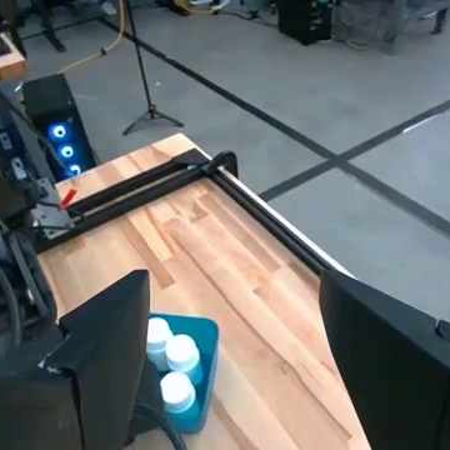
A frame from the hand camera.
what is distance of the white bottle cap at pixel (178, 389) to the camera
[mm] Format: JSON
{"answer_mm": 446}
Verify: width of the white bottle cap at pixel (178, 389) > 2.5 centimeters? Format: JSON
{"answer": true}
